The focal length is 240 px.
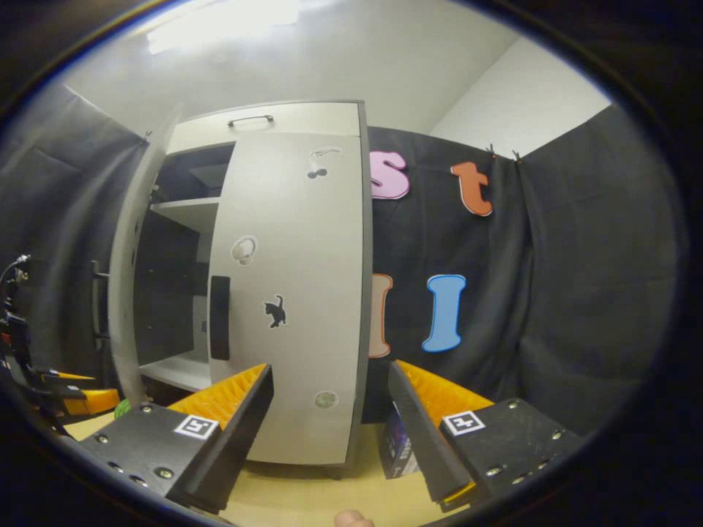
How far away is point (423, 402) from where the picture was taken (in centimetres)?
9.4

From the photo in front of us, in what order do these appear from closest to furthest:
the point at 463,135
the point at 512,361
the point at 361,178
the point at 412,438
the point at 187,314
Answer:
the point at 412,438
the point at 361,178
the point at 187,314
the point at 512,361
the point at 463,135

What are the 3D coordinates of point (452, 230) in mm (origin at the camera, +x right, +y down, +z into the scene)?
(395, -146, 844)

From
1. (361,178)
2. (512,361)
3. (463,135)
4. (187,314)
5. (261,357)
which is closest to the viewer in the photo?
(261,357)

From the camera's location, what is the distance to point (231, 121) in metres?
0.43

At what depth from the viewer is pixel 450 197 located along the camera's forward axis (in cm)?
86.3

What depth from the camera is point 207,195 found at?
2.266ft

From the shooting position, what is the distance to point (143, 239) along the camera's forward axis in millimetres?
415

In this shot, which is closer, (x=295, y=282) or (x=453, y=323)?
(x=295, y=282)

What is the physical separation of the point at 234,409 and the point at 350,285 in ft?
1.09

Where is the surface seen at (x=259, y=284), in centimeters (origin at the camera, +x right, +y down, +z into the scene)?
(-16.0, 4.1, 38.5)

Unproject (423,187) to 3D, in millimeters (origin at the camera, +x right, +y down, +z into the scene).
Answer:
(292, -340, 863)

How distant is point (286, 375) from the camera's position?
36.8cm

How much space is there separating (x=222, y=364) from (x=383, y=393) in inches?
26.54

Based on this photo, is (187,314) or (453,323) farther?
(453,323)

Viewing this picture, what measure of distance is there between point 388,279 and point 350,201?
1.490 ft

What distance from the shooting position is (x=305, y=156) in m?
0.43

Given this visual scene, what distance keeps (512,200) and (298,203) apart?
959mm

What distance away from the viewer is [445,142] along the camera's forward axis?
3.038 feet

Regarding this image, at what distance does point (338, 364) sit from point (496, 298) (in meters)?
0.73

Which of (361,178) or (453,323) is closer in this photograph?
(361,178)

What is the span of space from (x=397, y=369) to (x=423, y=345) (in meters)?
0.77

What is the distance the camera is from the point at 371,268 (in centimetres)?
42.0
